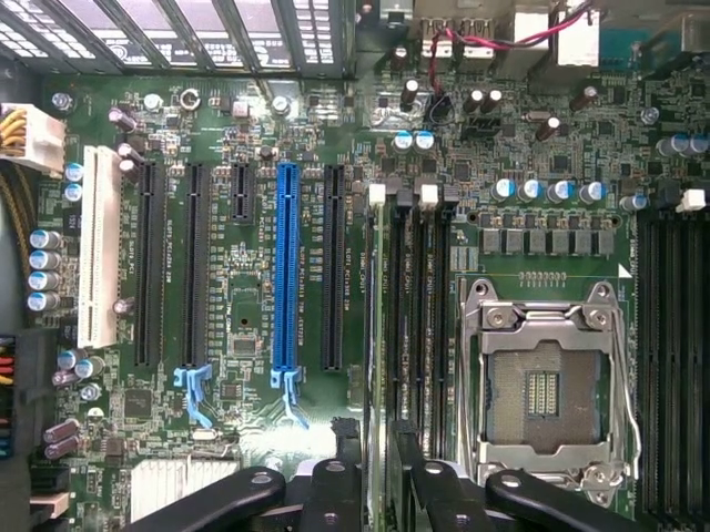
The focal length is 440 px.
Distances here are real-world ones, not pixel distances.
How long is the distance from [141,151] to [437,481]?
0.185 metres

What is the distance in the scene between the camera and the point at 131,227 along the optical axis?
0.652ft

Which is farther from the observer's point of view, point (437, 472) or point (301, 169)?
point (301, 169)

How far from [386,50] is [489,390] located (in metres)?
0.162

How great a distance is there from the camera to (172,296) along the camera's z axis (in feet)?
0.649

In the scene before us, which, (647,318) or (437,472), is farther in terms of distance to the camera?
(647,318)

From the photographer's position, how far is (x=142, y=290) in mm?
190

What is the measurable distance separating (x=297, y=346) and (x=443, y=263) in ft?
0.248

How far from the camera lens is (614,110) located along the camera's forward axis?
7.99 inches

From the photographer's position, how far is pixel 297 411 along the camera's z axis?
196 millimetres

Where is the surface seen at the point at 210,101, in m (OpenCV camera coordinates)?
(-0.066, -0.078, 0.200)

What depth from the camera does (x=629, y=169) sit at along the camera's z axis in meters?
0.201

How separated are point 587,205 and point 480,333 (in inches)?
3.08

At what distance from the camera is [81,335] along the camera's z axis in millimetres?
181

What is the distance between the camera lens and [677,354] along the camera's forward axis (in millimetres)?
196

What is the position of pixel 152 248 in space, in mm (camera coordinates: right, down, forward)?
(-90, -10, 193)

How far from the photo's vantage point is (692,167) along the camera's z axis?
0.203 metres

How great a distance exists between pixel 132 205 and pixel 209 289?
2.06 inches

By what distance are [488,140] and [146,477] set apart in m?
0.214

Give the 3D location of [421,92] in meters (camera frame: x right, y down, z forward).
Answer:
(0.031, -0.082, 0.201)
